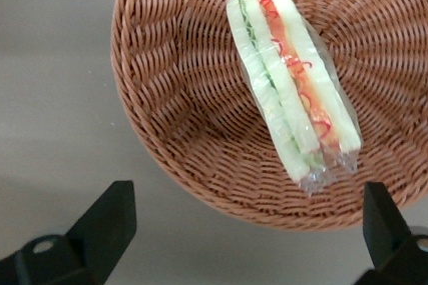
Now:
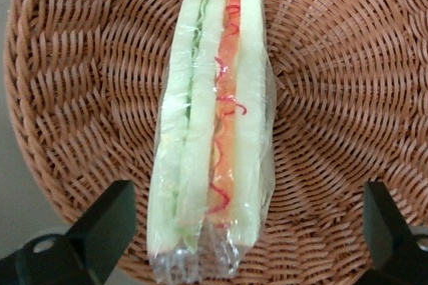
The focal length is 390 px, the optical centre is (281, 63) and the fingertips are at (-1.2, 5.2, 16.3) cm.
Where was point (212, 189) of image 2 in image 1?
[314, 124]
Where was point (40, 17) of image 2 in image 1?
[134, 43]
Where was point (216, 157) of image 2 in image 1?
[306, 103]
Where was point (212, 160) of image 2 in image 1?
[305, 106]
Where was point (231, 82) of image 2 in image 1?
[291, 50]
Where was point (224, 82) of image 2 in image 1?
[286, 52]
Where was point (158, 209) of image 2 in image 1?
[286, 151]
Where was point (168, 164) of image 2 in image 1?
[278, 121]
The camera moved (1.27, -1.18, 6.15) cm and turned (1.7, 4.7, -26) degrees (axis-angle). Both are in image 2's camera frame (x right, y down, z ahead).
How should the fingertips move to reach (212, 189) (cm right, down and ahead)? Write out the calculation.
In image 1: (314, 124)
Lens distortion: small
With the camera's turn undone = (314, 124) rotated by (-1.7, -4.7, 26) degrees = (250, 137)
Disparity in y = 137 - 189 = -52 px
Pixels from centre = 137 - 63 = 74 px
Depth = (focal length * move down - pixels from centre * move ahead) / disparity = (390 * (-1.18) - 74 * 6.15) / (-52) = (-460.2 - 455.1) / (-52) = -915.3 / (-52) = 17.6 cm
Right of the camera = (x - centre x) * depth / focal length = (212 - 281) * 17.6 / 390 = -3.1 cm
Down from the camera = (y - centre y) * depth / focal length = (189 - 63) * 17.6 / 390 = 5.7 cm
Offset = (right, down, depth) - fingertips = (-3.1, 5.7, 17.6) - (-1.2, 5.2, 16.3) = (-1.9, 0.5, 1.3) cm
Between the fingers? maybe
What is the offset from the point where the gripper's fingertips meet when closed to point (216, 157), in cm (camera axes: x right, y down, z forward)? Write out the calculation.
In image 1: (306, 103)
Lens distortion: small
With the camera's turn undone = (306, 103) rotated by (-1.7, -4.7, 26) degrees = (252, 114)
Disparity in y = 114 - 157 = -43 px
Pixels from centre = 114 - 63 = 51 px
Depth = (focal length * move down - pixels from centre * move ahead) / disparity = (390 * (-1.18) - 51 * 6.15) / (-43) = (-460.2 - 313.65) / (-43) = -773.85 / (-43) = 18.0 cm
Right of the camera = (x - centre x) * depth / focal length = (216 - 281) * 18.0 / 390 = -3.0 cm
Down from the camera = (y - centre y) * depth / focal length = (157 - 63) * 18.0 / 390 = 4.3 cm
Offset = (right, down, depth) - fingertips = (-3.0, 4.3, 18.0) - (-1.2, 5.2, 16.3) = (-1.8, -0.9, 1.7) cm
Between the fingers? no
